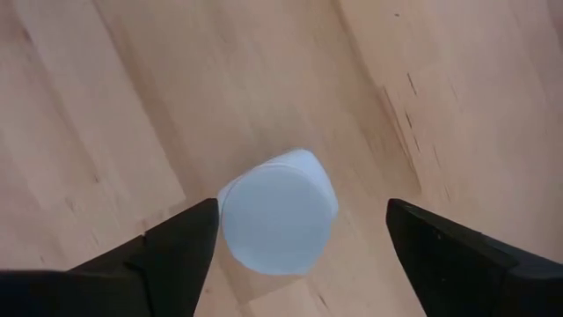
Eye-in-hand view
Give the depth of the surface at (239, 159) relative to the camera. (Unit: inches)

7.1 in

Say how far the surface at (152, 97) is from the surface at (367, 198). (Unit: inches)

5.9 in

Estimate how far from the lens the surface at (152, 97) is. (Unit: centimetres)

18.0 cm

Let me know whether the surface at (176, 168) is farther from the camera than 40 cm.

no

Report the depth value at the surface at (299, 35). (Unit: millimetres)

175 mm

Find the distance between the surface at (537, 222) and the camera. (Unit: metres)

0.180 m

